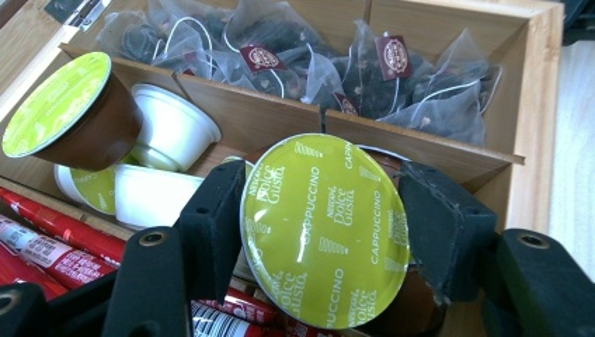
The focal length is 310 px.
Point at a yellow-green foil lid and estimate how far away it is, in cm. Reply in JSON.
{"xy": [55, 107], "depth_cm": 11.5}
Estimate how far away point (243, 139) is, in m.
0.171
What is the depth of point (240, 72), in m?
0.145
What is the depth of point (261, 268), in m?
0.078
